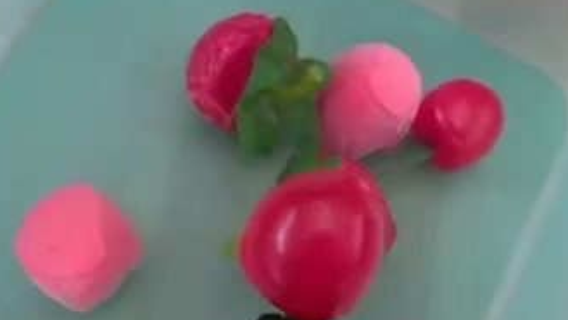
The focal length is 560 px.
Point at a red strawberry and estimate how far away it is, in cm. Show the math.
Position in the image: (221, 59)
Opposite edges: (204, 113), (243, 12)
Span in pixels = √((243 − 204)² + (113 − 12)²) = 108 px
Real span ≈ 2.9 cm
Depth = focal length × real span / span in pixels = 560 × 2.9 / 108 = 15.0 cm
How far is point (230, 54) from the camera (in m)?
0.15
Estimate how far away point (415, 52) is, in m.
0.18
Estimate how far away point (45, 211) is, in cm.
14.2
